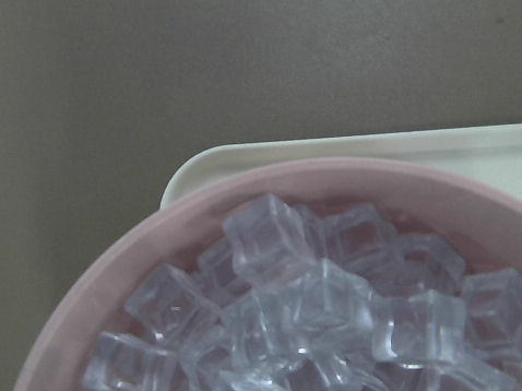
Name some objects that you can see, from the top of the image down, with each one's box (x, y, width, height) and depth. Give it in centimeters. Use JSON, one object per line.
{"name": "clear plastic cube", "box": [223, 194, 92, 91], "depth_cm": 16.0}
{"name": "clear plastic cube", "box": [324, 203, 79, 79], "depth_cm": 17.9}
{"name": "clear plastic cube", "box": [390, 234, 76, 63], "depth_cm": 18.2}
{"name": "clear plastic cube", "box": [198, 238, 53, 69], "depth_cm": 17.7}
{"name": "clear plastic cube", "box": [276, 260, 99, 91], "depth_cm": 16.2}
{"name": "clear plastic cube", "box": [126, 264, 92, 83], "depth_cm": 17.8}
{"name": "clear plastic cube", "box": [372, 291, 94, 73], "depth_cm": 16.4}

